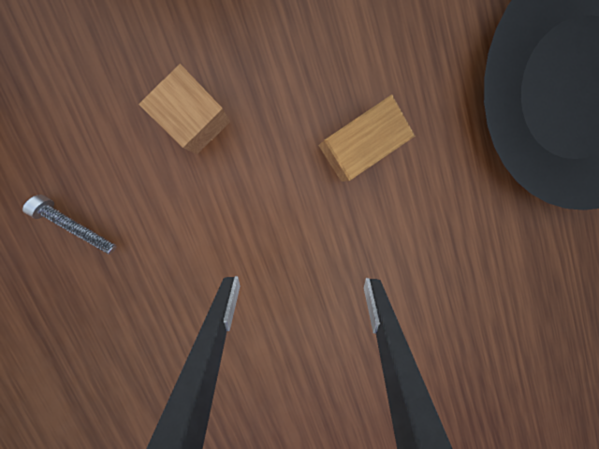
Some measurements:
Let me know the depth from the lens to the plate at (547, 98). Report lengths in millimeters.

Relative to the camera, the plate at (547, 98) sits at a depth of 217mm.

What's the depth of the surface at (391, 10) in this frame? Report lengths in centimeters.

The distance between the lens and the surface at (391, 10) is 19.9cm.

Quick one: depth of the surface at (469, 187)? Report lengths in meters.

Looking through the camera, the surface at (469, 187) is about 0.223m away.

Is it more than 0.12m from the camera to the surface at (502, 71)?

Yes.

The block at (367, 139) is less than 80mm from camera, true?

No.

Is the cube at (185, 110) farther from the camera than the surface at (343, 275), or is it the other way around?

Between the cube at (185, 110) and the surface at (343, 275), the object deeper in the scene is the surface at (343, 275).

